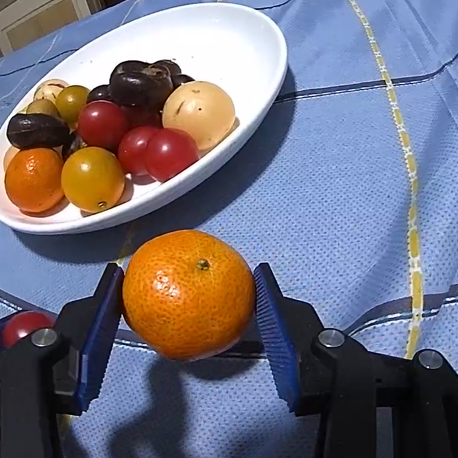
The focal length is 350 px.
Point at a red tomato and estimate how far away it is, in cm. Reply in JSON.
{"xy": [170, 152], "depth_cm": 17.4}
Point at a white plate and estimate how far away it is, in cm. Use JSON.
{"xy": [229, 45], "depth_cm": 27.2}
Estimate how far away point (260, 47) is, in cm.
23.7
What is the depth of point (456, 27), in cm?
19.7
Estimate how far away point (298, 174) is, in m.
0.185
